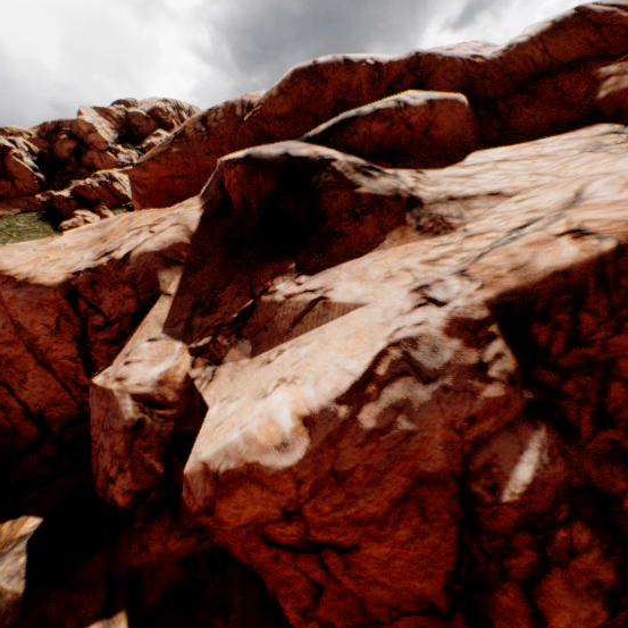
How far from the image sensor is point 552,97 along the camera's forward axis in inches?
637

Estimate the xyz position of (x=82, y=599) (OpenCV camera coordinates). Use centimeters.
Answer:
(-564, 693, 857)

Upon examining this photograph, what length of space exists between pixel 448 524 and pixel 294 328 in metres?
6.02

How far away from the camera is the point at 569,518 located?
556 cm

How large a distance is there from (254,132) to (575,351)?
18.7 m

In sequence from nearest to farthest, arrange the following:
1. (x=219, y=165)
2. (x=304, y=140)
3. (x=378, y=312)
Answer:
(x=378, y=312), (x=219, y=165), (x=304, y=140)

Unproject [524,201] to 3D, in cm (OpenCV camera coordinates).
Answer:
(564, -302, 1003)

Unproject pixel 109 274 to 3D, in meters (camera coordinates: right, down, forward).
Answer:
(-8.27, -1.60, 14.39)

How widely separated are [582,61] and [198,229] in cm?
1855

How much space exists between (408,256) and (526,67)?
13.9m

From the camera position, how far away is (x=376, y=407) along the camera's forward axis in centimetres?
634

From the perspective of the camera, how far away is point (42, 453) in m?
16.8

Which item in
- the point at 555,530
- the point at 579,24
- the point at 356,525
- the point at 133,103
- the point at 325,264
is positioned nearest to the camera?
the point at 555,530

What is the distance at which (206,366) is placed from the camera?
10872mm

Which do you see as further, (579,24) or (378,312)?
(579,24)

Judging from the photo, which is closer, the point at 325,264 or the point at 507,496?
the point at 507,496

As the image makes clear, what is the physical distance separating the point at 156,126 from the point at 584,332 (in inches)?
3516

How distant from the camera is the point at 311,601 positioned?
7238 mm

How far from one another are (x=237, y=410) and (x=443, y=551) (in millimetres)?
4674

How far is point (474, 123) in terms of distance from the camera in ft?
53.5

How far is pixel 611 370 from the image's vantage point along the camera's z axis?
597cm

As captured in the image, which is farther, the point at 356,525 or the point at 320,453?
the point at 356,525

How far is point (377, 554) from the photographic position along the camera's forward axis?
6.49 meters
